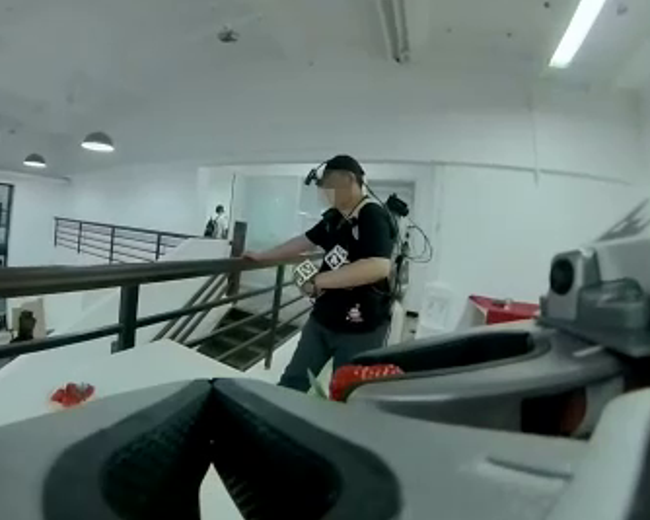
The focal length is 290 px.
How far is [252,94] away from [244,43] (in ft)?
2.708

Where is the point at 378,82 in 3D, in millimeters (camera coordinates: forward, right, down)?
(3653, 823, -2268)

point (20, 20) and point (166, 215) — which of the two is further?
point (166, 215)

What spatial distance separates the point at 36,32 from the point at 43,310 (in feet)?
24.202

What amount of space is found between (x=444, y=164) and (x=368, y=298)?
2.894 meters

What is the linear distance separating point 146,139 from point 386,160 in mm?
4158

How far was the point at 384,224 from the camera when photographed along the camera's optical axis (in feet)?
4.517

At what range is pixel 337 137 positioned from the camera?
3859 millimetres

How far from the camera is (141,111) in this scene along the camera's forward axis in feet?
14.395

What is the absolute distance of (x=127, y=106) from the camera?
167.32 inches

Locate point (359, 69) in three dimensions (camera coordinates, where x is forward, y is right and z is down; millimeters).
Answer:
(3672, 603, -2514)

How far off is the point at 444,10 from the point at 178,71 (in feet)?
12.035

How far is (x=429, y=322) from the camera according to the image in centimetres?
312.0

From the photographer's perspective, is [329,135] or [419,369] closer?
[419,369]

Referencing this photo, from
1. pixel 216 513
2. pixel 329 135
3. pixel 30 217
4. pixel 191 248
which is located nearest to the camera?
pixel 216 513

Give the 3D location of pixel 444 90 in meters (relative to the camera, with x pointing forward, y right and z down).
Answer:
(3.490, 1.606, -2.026)

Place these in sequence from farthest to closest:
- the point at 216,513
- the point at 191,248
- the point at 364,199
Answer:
the point at 191,248 > the point at 364,199 > the point at 216,513

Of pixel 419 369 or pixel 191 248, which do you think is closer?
pixel 419 369

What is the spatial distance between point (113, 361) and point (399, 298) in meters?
1.293

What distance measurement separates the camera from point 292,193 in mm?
5961

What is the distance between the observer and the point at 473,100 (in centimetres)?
342.5

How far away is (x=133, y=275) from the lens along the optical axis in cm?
85.9

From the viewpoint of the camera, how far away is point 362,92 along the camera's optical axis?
3.720 meters
